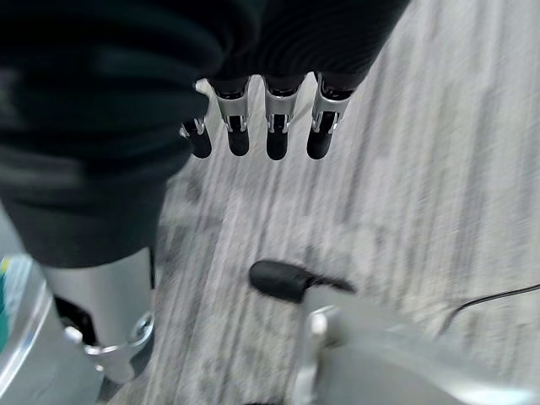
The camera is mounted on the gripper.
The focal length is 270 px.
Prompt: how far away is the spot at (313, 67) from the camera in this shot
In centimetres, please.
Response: It's 8.3 cm away.

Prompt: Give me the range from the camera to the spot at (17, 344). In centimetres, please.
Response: That's 24.4 cm.

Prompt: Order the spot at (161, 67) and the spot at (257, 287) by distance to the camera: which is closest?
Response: Closer: the spot at (161, 67)

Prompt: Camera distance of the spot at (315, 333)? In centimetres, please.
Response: Looks like 15.1 cm.

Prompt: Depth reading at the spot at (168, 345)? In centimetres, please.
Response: Maybe 44.8 cm.

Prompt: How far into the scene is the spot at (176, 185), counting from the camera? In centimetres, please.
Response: Around 47.1 cm.

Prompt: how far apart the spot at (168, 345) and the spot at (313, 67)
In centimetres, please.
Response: That's roughly 48.1 cm.

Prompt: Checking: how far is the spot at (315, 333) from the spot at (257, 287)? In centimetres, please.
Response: approx 29.3 cm

